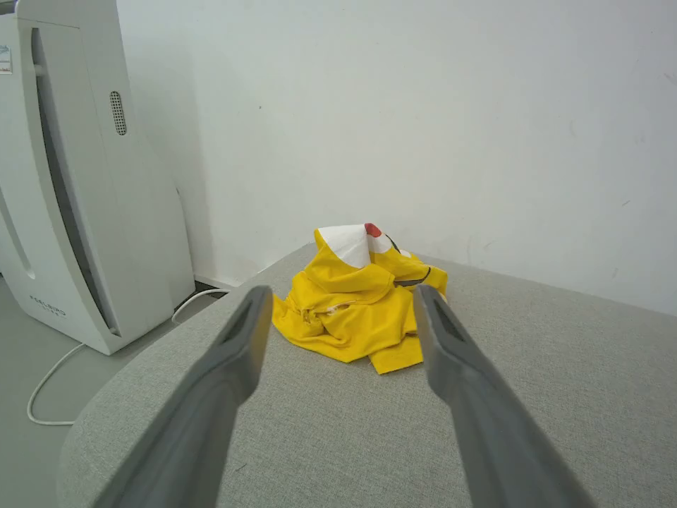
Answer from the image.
Need depth of pixel 512,103 from the camera. Report lengths in centimetres. Reply in plain English.
=> Close to 59.2 cm.
Can you tell how far pixel 608,109 is from the camera? Report lengths in centimetres. Reply in plain English.
=> Pixel 608,109 sits about 53.1 cm away.
depth of pixel 51,61
Report lengths in centimetres. Reply in plain English.
=> Pixel 51,61 sits about 60.3 cm away.
